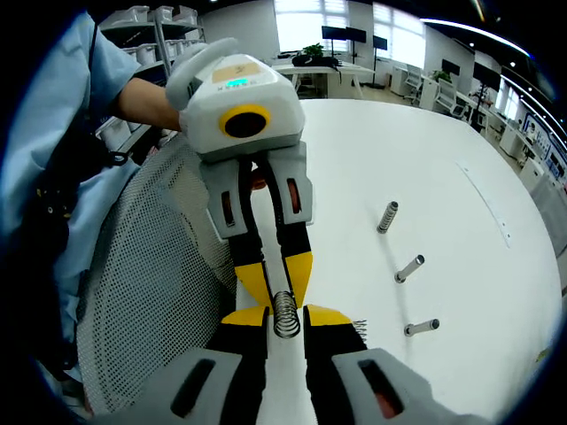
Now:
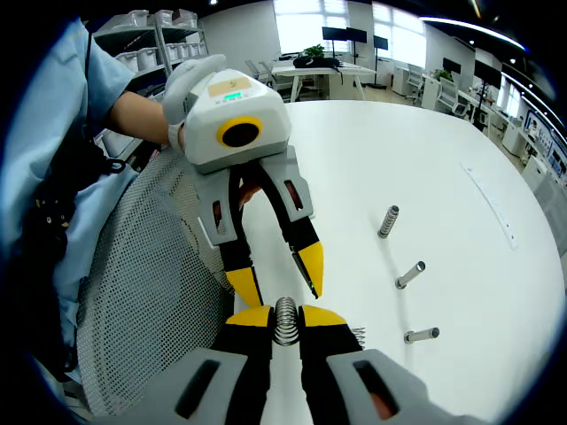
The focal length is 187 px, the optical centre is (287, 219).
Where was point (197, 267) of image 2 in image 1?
[196, 262]
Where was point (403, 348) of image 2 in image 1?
[404, 341]
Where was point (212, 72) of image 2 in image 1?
moved
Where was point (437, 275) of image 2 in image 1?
[435, 269]
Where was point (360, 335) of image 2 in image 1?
[361, 327]
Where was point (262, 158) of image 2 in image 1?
[270, 150]
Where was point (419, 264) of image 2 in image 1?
[418, 257]
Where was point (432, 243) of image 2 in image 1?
[430, 239]
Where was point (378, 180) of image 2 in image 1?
[377, 177]
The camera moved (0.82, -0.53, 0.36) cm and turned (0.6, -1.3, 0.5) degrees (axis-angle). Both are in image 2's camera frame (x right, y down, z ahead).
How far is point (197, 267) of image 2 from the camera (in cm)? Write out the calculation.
Same point in image 1: (196, 262)
Lens distortion: too large to triangulate
Depth by eye ≈ 24.4 cm
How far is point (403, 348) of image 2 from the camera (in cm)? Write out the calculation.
Same point in image 1: (404, 341)
Lens distortion: too large to triangulate
Depth by eye ≈ 15.4 cm
